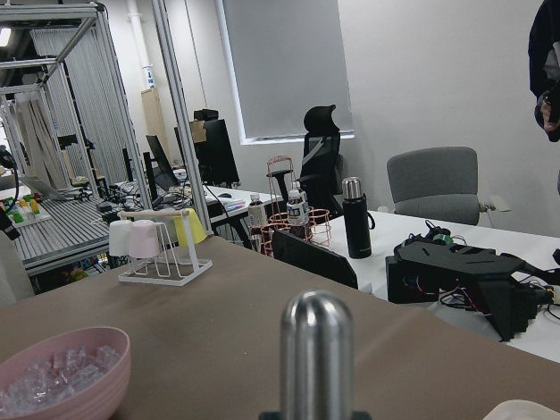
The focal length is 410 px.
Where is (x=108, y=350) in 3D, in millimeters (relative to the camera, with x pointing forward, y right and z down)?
(641, -267, 219)

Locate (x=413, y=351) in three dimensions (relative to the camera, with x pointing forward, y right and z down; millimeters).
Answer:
(618, 200, 212)

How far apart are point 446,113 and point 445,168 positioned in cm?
60.0

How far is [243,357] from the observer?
2.225 feet

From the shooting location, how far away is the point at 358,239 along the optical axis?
1250mm

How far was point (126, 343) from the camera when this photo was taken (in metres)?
0.607

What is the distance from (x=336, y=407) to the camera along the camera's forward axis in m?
0.101

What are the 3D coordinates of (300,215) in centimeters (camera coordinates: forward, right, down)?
(132.2, 6.6, 1.9)

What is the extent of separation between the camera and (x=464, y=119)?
8.038ft

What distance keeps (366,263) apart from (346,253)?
0.358 feet

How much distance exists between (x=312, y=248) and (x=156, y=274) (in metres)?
0.430

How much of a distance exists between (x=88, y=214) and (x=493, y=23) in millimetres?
2423

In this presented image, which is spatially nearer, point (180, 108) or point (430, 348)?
point (430, 348)

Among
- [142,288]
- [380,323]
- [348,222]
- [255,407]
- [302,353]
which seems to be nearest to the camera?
[302,353]

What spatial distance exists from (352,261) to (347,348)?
3.819 feet

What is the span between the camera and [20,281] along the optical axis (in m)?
1.588

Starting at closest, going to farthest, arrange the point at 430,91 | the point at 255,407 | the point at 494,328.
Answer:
the point at 255,407 → the point at 494,328 → the point at 430,91

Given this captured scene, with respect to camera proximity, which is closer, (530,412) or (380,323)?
(530,412)

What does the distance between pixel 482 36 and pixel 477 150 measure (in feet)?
2.070

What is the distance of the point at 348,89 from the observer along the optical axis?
310.6 centimetres

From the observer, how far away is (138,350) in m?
0.756

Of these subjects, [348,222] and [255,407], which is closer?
[255,407]

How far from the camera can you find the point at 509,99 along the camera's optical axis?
2.220 m
